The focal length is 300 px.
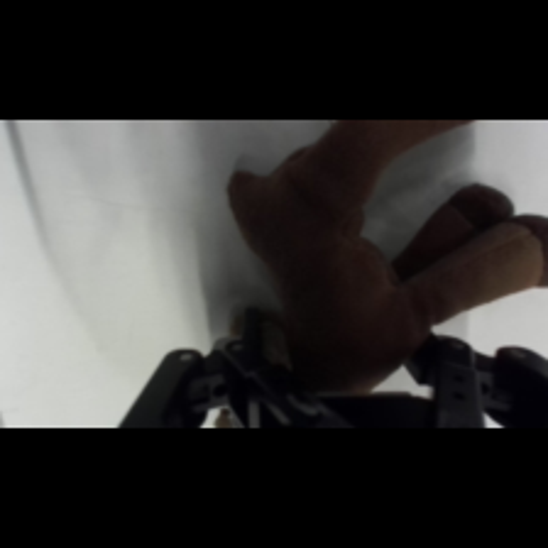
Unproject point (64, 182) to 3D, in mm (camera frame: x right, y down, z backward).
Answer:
(-105, -48, -148)

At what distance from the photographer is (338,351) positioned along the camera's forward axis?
11.6cm

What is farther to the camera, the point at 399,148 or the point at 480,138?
the point at 480,138

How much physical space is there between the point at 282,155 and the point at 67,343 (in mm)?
158

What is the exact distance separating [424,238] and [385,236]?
1.9 centimetres

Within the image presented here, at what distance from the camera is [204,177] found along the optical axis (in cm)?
14.9

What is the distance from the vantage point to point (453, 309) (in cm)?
12.1

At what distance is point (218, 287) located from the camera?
162mm

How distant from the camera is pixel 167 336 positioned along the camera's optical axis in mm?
168

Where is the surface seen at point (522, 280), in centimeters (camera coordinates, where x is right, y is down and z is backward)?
(10.0, 0.1, -12.0)

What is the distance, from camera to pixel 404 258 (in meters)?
0.15

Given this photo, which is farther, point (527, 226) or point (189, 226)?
point (189, 226)

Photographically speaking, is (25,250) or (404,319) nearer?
(404,319)

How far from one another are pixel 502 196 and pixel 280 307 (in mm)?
119

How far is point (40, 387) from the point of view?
0.17 meters

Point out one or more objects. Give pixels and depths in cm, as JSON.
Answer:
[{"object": "deer", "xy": [336, 245], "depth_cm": 11.6}]

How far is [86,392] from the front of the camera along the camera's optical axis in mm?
176

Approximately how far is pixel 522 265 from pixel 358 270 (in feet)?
0.22
